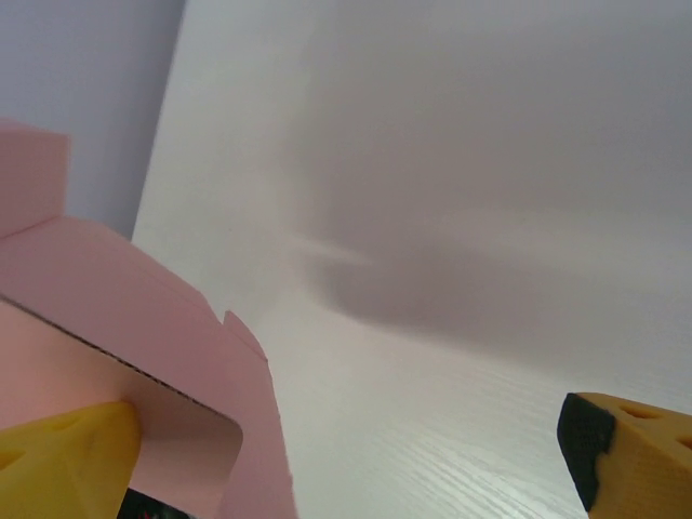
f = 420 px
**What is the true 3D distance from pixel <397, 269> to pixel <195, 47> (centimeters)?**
Somewhere around 49.4 cm.

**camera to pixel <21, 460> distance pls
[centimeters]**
The depth is 6.8 cm.

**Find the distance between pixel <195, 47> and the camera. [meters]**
Around 0.578 m.

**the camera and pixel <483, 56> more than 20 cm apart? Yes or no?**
Yes

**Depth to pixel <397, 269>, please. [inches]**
Estimated at 10.5 in.

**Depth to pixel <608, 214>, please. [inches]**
It's roughly 7.4 in from the lens.

